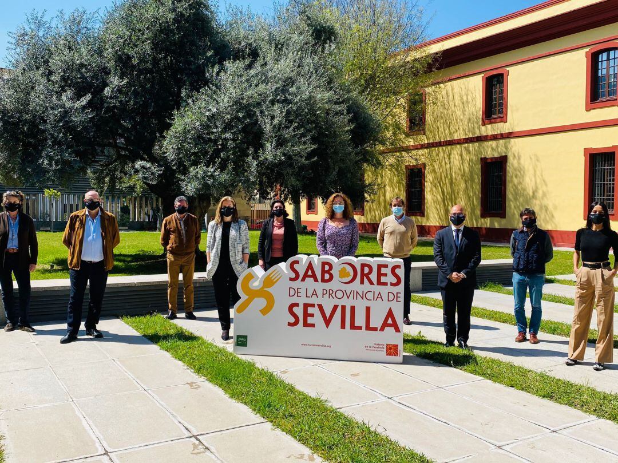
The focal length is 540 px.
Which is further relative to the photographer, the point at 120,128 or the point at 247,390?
the point at 120,128

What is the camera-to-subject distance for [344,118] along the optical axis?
14.7 m

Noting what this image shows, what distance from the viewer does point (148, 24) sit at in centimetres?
1292

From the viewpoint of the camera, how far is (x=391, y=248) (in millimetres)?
8031

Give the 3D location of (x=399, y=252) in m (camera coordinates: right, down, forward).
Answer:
(1.33, 0.31, 8.04)

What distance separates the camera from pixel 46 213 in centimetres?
2820

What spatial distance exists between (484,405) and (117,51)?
11.9m

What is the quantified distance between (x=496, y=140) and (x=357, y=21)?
8.15 m

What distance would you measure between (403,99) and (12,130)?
18107 mm

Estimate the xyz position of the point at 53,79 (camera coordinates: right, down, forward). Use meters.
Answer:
(-5.96, -3.54, 12.68)

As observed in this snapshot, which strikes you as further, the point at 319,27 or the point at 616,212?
the point at 616,212

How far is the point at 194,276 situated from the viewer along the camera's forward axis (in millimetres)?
9359

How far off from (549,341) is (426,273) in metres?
4.41

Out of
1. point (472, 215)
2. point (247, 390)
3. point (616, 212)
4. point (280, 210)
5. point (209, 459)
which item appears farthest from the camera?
point (472, 215)

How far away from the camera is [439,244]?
6.81 meters

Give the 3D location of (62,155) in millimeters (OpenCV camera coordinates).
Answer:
(-5594, -1711, 12312)

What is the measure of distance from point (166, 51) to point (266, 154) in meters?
3.95

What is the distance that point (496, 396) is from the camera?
5.02 metres

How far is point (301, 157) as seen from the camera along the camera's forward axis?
1269cm

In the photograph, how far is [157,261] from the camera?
14.8m

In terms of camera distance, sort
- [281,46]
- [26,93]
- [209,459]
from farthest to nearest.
[281,46]
[26,93]
[209,459]

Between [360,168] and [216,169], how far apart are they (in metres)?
5.39

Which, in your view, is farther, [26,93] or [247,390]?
[26,93]
